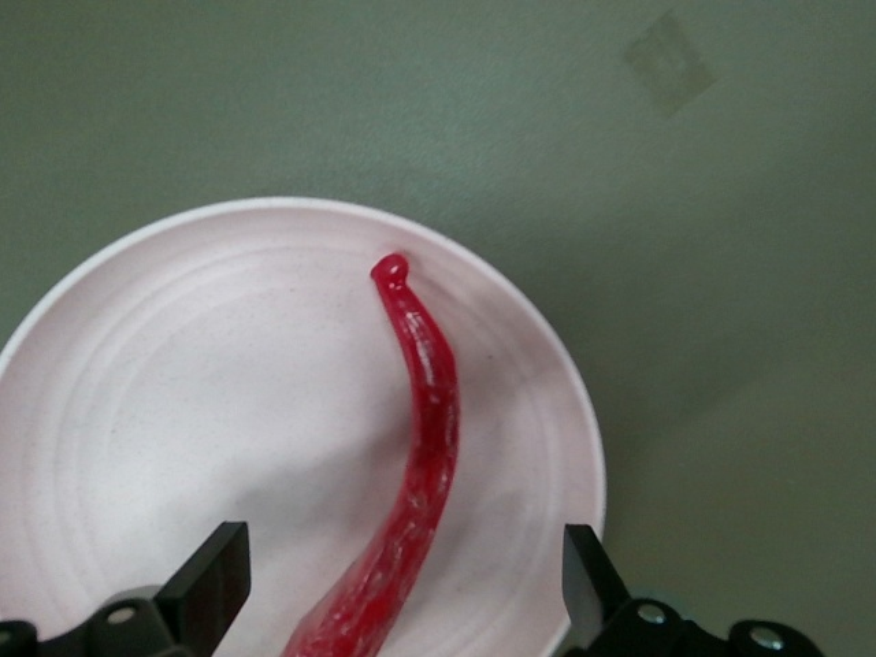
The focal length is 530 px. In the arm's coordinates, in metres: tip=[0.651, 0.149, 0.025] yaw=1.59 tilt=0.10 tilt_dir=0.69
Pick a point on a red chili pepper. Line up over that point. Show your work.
Red chili pepper: pixel (351, 622)
Spot straight below the gripper: (408, 505)
Error right in the picture ≈ -0.021 m
Error up in the picture ≈ -0.041 m
Picture right, in the arm's axes = (cos(yaw), sin(yaw)) = (cos(1.59), sin(1.59)) = (-0.019, 1.000)
Picture up, in the arm's axes = (-sin(yaw), cos(yaw)) = (-1.000, -0.019)
Move = error right · picture right + error up · picture up = -0.021 · (-0.019, 1.000) + (-0.041) · (-1.000, -0.019) = (0.041, -0.020) m
Goal = tip + move = (0.651, 0.149) + (0.041, -0.020) = (0.692, 0.129) m
Distance to move = √(0.041² + (-0.020)²) = 0.046 m
Lined up before moving (within 0.02 m)? 0.046 ≥ 0.02, so no
